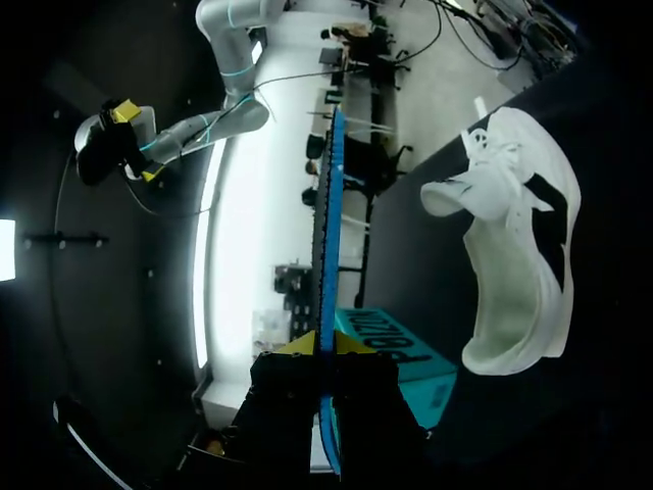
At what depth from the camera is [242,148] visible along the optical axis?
9.946 ft

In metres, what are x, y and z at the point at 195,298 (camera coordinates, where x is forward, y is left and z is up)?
(2.515, 1.804, -0.659)

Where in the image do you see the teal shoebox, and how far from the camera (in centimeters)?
(393, 342), 37.8 centimeters

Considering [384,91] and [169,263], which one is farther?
[384,91]

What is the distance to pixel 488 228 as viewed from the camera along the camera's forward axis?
14.4 cm

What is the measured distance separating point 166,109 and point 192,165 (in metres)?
1.072

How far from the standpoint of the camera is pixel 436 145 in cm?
157.1

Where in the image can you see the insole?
(328, 225)

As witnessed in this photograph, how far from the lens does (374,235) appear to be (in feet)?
2.616

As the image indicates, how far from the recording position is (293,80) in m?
3.035

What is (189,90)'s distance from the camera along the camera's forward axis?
2.297 metres

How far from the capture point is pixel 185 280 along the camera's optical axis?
2.744 m

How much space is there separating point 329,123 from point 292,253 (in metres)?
2.186

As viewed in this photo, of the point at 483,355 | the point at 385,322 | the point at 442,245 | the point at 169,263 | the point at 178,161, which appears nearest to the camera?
the point at 483,355

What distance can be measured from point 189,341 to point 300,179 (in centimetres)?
311.4

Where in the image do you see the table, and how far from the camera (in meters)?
[419,255], 0.450 meters

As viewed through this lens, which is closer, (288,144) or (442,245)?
(442,245)

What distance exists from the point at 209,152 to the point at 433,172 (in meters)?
3.143

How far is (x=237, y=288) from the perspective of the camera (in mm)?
3065

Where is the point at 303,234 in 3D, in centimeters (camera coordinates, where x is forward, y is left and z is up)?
(312.3, 33.9, 23.6)
